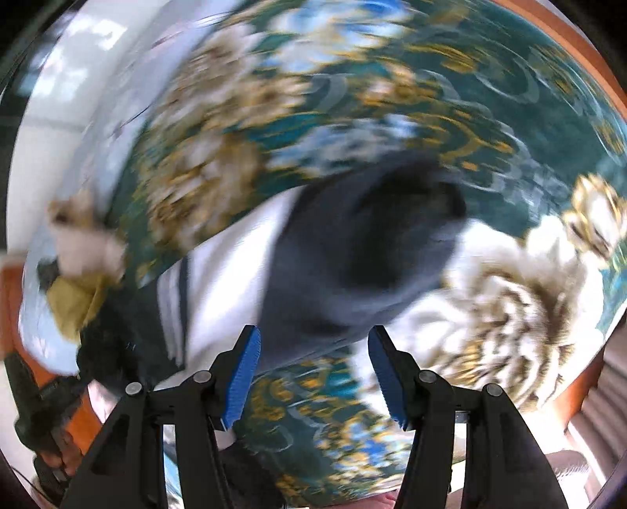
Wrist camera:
distance from the bedspread at (392, 98) to the spot at pixel (272, 333) - 23.4 cm
front-most of the spot at pixel (491, 199), the bedspread at (392, 98) - the spot at pixel (491, 199)
distance from the spot at pixel (288, 201) to the spot at pixel (330, 333) - 11.5 cm
